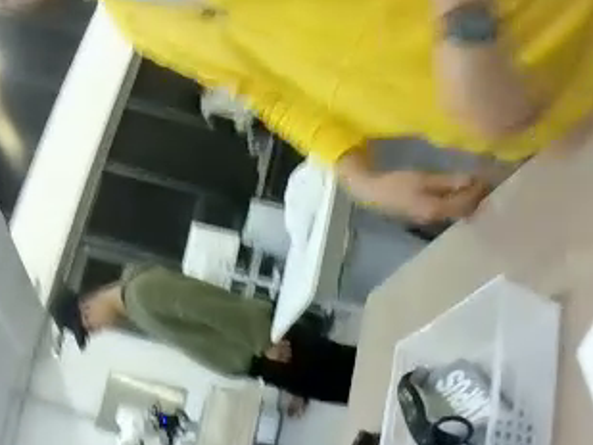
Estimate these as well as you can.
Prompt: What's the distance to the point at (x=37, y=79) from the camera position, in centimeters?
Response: 554.4 centimeters.

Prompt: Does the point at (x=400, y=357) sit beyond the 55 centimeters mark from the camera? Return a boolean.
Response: True

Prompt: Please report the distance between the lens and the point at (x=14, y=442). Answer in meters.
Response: 5.689 meters.

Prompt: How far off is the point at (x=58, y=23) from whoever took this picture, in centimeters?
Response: 538.2 centimeters.

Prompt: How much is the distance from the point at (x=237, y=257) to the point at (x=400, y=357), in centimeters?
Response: 483.4 centimeters.

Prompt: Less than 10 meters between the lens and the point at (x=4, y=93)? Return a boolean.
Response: True

